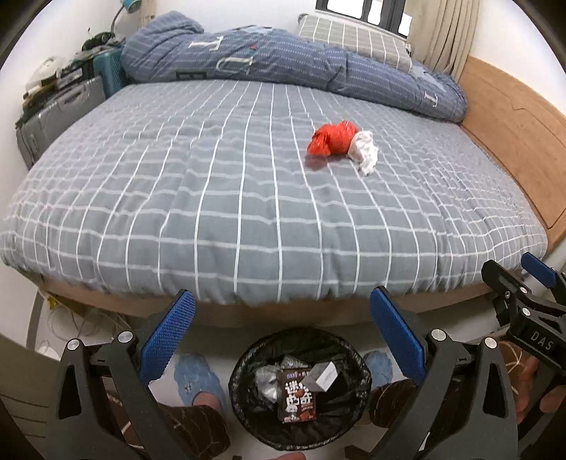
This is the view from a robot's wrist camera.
- How far away from the viewer does the point at (160,389) sit?
- About 476 mm
- Depth to the point at (347,161), please.
- About 378 mm
- How far into the scene is the point at (454,196), counting from the camera?
- About 384 mm
- What's the z-distance of the point at (400,329) from the camera?
- About 74 mm
- The point at (250,197) closer than 400 mm to the lens?
- Yes
- camera distance: the point at (279,226) less than the point at (109,121)?
- Yes
